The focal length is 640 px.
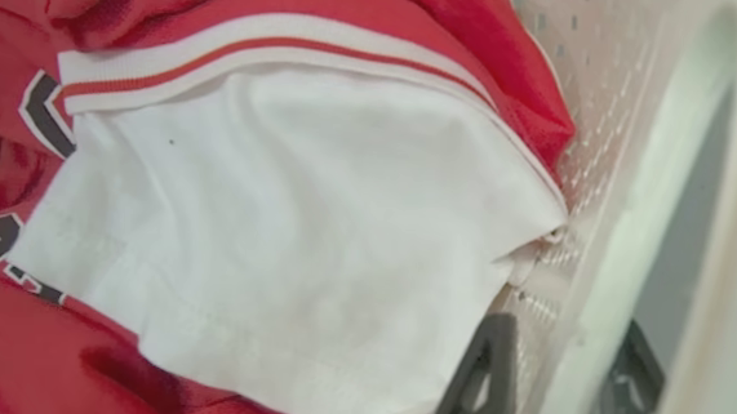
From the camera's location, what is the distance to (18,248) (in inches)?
9.12

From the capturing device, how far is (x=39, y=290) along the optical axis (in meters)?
0.238

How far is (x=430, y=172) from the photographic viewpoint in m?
0.206

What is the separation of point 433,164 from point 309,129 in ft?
0.127

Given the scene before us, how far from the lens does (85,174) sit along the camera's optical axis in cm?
23.4

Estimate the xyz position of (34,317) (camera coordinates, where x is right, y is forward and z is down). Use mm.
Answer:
(-105, 236, 37)

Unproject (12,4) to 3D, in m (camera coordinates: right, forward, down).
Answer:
(-0.119, 0.267, -0.068)

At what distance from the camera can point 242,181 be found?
214 millimetres

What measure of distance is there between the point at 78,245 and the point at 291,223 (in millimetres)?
68

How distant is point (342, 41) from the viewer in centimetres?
21.5

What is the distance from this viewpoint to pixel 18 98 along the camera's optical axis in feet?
0.861

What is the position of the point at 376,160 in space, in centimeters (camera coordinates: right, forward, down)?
(0.3, 20.9, -1.4)

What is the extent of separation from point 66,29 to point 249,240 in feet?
0.349

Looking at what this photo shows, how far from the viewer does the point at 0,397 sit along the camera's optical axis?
229 mm

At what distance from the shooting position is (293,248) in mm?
209
